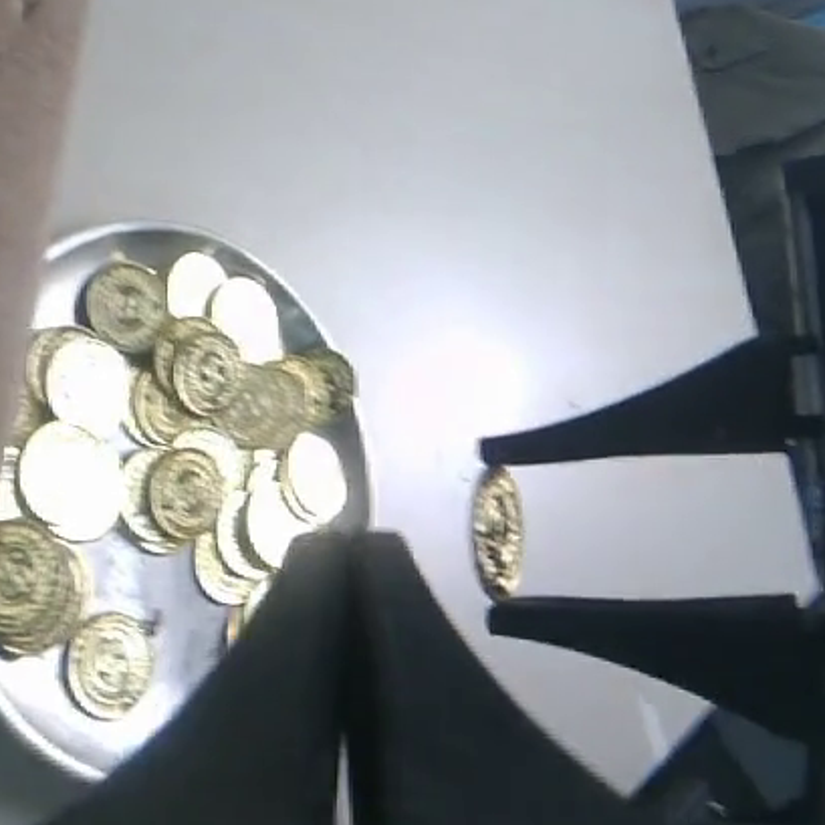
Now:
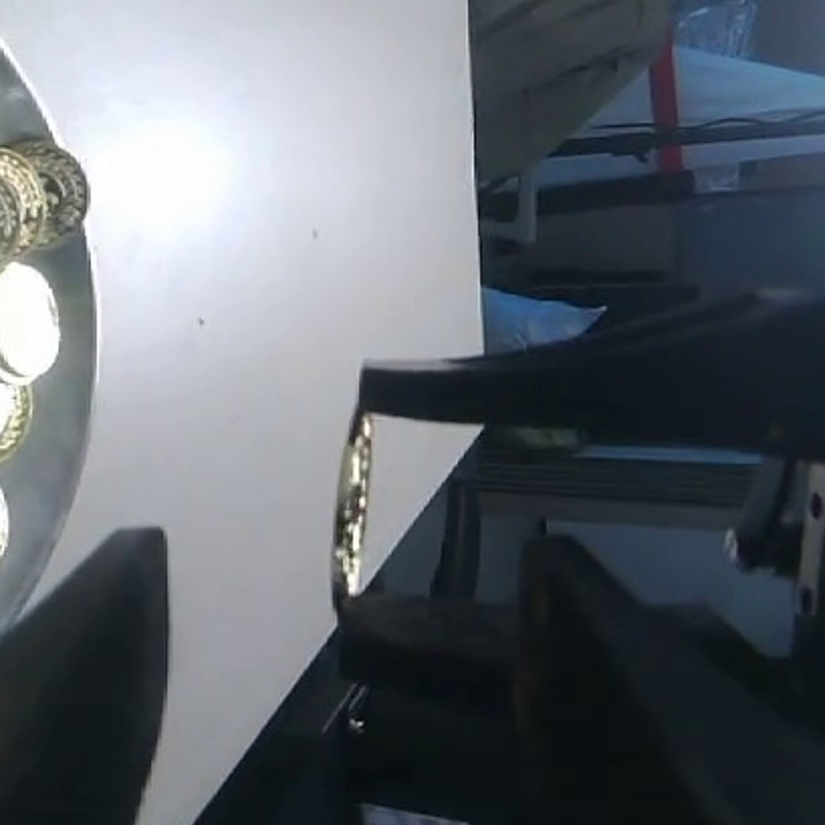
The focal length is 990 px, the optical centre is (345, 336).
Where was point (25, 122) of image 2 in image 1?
[305, 334]
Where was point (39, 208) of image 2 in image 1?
[321, 395]
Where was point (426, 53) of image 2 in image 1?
[675, 240]
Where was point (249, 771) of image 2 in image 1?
out of view
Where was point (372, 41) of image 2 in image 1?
[610, 239]
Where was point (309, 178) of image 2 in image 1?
[559, 359]
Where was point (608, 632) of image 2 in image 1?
on the gripper
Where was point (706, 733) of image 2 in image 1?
on the gripper
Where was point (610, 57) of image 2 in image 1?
out of view
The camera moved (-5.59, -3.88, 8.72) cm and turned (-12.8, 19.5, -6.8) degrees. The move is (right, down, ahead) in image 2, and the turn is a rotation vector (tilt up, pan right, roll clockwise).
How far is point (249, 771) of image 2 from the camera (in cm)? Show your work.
Match in image 1: out of view, so can't triangulate
Estimated depth ≈ 46.9 cm
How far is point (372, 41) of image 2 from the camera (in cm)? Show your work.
Match in image 1: (610, 239)
Lens distortion: small
With the camera's turn undone = (610, 239) rotated by (12.8, -19.5, 6.8) degrees = (293, 26)
Disparity in x = 293 − 372 = -79 px
Pixels from centre = 293 − 345 = -52 px
Depth = (focal length × move right − pixels from centre × move ahead) ÷ disparity = (990 × (-5.59) − (-52) × 8.72) ÷ (-79) = (-5534.1 − (-453.44)) ÷ (-79) = -5080.66 ÷ (-79) = 64.3 cm
